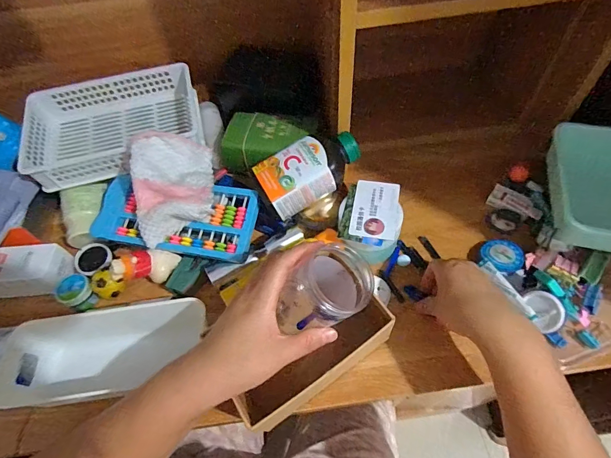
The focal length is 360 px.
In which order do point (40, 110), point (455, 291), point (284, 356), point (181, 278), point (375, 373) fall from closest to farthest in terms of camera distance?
point (284, 356), point (455, 291), point (375, 373), point (181, 278), point (40, 110)

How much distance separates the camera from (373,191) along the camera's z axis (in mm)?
460

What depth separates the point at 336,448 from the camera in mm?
525

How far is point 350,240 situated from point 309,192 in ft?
0.250

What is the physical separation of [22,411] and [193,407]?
0.848 ft

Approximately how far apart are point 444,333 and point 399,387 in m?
0.085

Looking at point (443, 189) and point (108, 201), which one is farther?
point (443, 189)

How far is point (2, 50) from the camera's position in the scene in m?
0.565

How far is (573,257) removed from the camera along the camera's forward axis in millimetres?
438

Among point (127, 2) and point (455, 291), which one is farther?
point (127, 2)

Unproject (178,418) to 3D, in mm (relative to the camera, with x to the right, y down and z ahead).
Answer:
(-101, 150, 287)

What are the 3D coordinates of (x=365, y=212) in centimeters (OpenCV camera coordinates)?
(7.3, -2.0, 44.5)

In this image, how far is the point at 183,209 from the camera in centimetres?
42.2

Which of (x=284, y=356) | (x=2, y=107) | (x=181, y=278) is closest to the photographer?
(x=284, y=356)

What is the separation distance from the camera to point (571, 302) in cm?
42.1

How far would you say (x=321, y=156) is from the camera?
0.437 m

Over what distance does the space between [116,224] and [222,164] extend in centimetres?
18.4

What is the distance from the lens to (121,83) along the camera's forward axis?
1.741 ft

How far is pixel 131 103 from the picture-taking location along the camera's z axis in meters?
0.559

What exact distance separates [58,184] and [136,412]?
0.340 m

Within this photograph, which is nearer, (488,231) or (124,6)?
(488,231)

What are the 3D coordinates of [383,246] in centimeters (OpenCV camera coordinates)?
(9.1, 2.1, 42.4)

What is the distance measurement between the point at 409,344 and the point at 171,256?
31.5 cm
